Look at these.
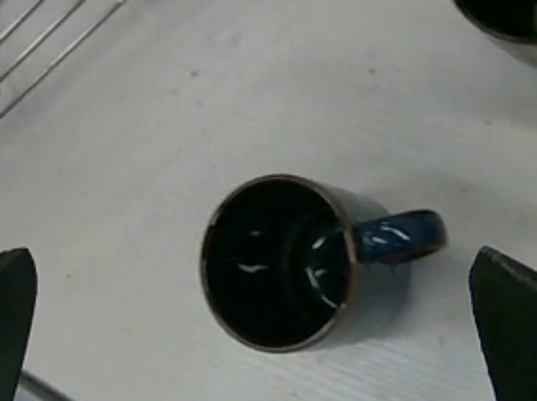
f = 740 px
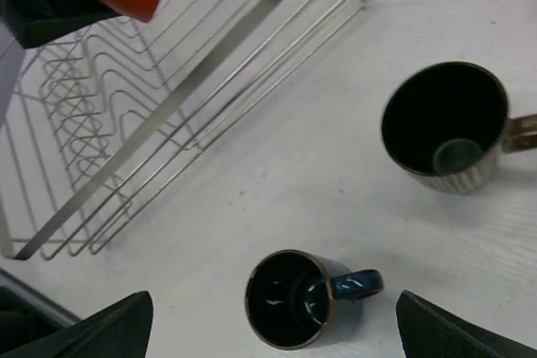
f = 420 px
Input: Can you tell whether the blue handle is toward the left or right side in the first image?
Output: right
